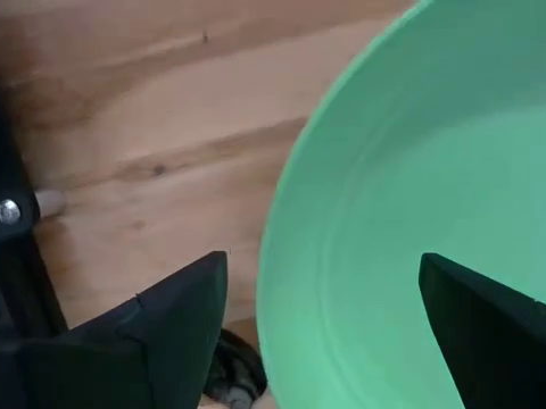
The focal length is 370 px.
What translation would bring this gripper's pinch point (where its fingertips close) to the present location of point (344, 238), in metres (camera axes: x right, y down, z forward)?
(0.014, -0.005, 0.051)

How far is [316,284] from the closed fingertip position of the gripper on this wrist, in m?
0.05

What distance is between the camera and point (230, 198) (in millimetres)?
174

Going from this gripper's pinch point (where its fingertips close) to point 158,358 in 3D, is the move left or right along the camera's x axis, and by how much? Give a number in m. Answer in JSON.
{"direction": "left", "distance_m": 0.036}

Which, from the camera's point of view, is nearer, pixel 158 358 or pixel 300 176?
pixel 158 358

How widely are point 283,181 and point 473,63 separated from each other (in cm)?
8.4

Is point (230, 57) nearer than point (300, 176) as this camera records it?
No

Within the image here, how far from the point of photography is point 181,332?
0.07 m

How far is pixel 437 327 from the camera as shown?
0.303 feet

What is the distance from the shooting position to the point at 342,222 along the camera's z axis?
0.515 ft

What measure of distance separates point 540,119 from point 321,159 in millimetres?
99

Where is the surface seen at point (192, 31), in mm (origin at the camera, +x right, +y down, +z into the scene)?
(-34, -75, 161)

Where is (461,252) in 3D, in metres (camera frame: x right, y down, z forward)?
(0.087, 0.022, 0.165)

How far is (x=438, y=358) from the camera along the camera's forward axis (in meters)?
0.18

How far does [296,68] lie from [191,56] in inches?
1.81

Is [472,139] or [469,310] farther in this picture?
[472,139]

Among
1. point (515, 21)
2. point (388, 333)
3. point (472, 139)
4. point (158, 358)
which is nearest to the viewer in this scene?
point (158, 358)

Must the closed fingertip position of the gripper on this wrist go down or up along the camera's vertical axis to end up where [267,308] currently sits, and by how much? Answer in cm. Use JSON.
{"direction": "down", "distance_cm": 2.0}

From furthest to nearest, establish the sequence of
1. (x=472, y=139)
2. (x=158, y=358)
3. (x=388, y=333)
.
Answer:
(x=388, y=333)
(x=472, y=139)
(x=158, y=358)

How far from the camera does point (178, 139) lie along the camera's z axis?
0.562 ft

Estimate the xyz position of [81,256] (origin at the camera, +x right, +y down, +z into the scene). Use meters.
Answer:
(-0.096, 0.026, 0.190)

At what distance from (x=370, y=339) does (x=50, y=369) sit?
159 mm

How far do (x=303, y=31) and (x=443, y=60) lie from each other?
59 mm

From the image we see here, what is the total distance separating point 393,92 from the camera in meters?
0.13

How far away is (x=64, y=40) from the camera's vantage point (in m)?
0.17

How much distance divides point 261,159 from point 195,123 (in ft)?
0.11

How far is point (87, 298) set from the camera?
0.638 ft
